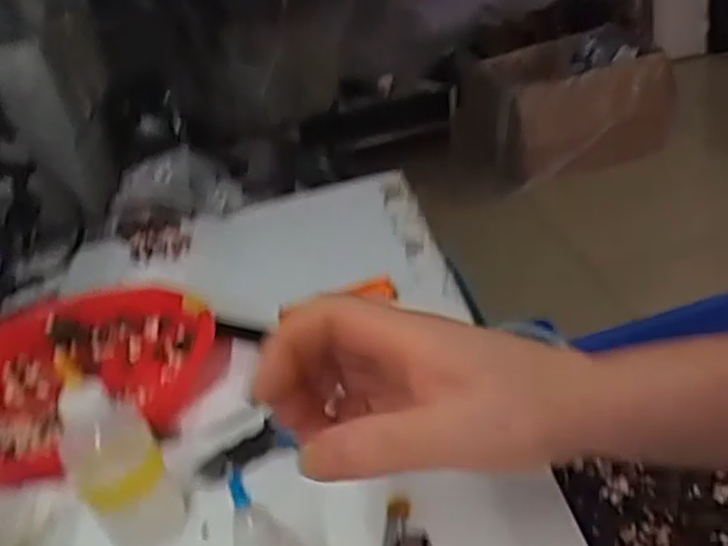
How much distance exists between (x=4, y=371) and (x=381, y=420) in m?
0.367

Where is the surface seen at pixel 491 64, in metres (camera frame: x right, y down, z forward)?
(0.341, -0.554, 2.090)

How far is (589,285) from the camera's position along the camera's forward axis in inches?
80.72

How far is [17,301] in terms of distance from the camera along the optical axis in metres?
0.606

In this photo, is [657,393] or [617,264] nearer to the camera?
[657,393]

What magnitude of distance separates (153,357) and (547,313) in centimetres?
164.6

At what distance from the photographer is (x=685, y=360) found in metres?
0.321

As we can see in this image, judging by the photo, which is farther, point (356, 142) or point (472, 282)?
point (356, 142)

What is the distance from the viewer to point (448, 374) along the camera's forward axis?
0.975ft

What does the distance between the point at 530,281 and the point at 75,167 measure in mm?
1481

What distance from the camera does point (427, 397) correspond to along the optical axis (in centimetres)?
29.8

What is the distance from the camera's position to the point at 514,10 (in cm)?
245.5

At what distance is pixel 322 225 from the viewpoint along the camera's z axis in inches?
28.02

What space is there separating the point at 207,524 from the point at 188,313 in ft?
0.596

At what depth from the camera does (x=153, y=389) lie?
1.671 feet

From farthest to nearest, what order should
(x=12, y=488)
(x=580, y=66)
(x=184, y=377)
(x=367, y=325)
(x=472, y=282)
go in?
(x=580, y=66) > (x=472, y=282) > (x=184, y=377) > (x=12, y=488) > (x=367, y=325)

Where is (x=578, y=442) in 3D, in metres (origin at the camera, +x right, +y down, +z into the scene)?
(0.082, 0.065, 0.295)

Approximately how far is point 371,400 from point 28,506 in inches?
8.11

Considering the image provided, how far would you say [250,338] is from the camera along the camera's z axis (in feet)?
1.811

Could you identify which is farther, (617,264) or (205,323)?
(617,264)

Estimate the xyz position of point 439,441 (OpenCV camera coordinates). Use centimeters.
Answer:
(2.8, 6.1, 28.4)

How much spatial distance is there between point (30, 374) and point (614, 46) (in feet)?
6.683

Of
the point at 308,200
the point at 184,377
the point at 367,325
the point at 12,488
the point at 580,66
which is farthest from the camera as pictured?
the point at 580,66
